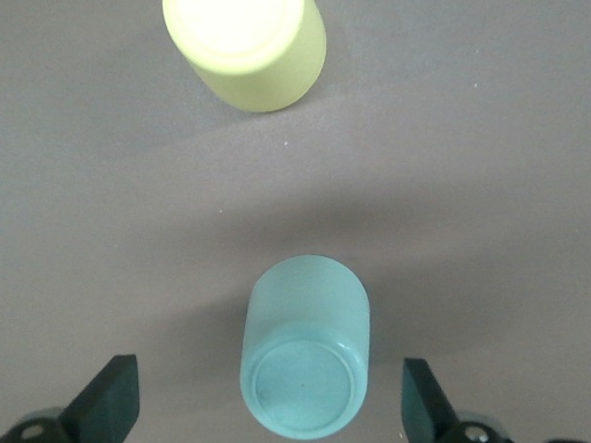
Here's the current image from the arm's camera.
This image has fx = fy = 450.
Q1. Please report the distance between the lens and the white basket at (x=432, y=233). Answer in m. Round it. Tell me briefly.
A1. I can't spot any white basket.

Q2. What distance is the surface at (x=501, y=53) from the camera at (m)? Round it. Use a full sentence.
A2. Measured from the camera, the surface at (x=501, y=53) is 0.25 m away.

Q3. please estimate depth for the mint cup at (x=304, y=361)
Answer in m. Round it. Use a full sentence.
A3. The mint cup at (x=304, y=361) has a depth from the camera of 0.19 m.

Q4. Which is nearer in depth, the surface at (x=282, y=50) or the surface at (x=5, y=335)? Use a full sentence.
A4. Checking the surface at (x=282, y=50) against the surface at (x=5, y=335), the one with less depth is the surface at (x=282, y=50).

